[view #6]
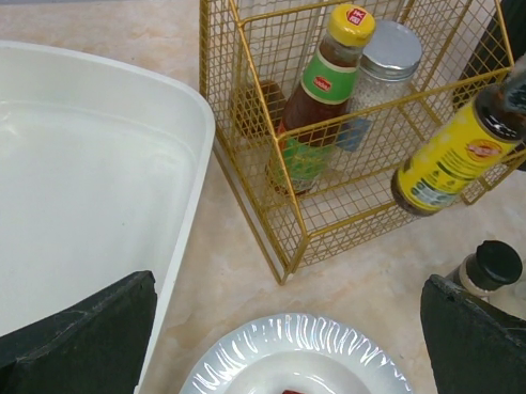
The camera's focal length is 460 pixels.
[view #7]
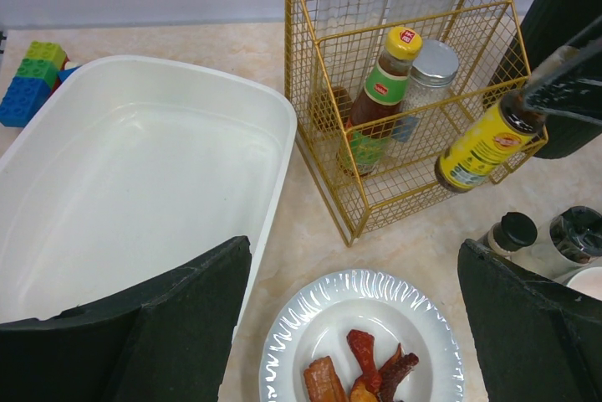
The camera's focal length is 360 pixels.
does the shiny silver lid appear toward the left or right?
Right.
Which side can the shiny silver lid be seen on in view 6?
Right.
